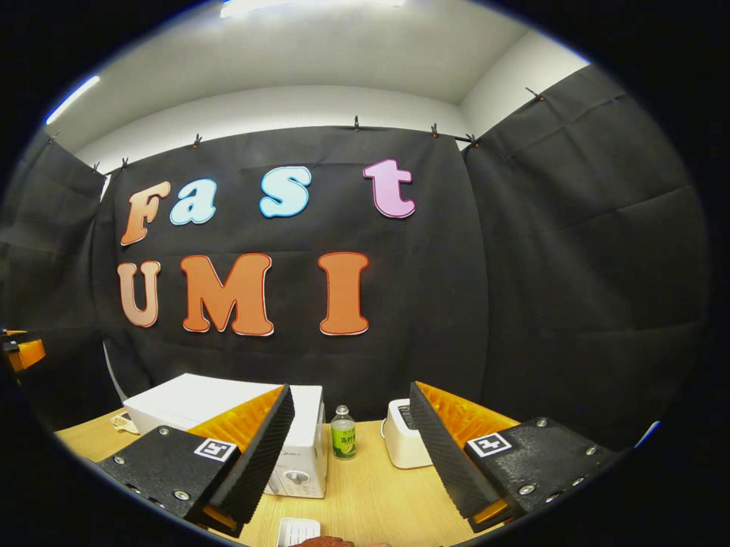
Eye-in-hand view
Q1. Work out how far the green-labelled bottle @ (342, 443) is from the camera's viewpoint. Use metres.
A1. Roughly 0.448 metres

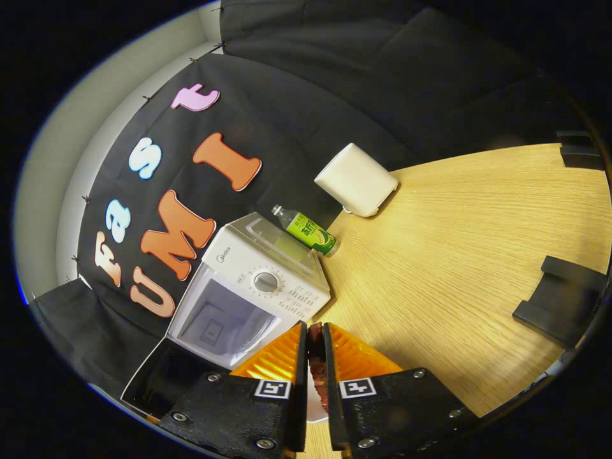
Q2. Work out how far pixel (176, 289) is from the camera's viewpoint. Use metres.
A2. Roughly 0.812 metres

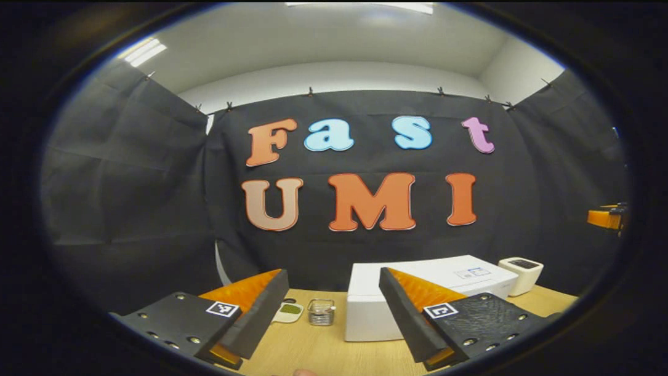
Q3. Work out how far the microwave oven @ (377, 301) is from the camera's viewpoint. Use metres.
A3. Roughly 0.321 metres

